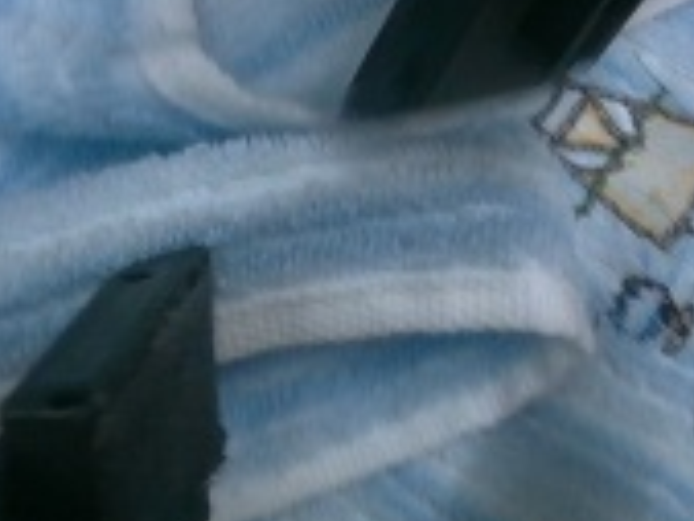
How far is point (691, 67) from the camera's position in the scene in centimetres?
14.7

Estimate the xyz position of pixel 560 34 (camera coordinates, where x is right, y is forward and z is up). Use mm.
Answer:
(24, 101, 26)

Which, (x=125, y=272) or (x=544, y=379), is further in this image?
(x=544, y=379)

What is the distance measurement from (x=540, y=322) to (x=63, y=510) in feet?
0.187

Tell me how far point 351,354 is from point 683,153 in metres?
0.067

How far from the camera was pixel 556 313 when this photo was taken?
102mm

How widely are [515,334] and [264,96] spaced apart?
4.7 cm

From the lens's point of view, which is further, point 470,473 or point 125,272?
point 470,473

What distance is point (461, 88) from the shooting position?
0.104m

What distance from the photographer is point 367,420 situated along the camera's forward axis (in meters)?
0.110

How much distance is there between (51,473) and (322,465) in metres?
0.047

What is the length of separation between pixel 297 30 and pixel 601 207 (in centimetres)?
5.4

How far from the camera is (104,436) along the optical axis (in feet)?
0.218

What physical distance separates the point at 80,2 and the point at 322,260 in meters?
0.052

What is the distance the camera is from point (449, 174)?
117 mm

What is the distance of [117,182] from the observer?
0.339 feet

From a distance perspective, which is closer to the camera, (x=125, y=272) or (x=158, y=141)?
(x=125, y=272)

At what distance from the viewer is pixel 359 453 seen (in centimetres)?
10.9

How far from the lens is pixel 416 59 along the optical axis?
3.99 inches

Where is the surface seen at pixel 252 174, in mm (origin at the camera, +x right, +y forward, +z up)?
(-11, 106, 10)

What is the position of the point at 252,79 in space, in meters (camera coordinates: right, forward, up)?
(-0.013, 0.128, 0.025)
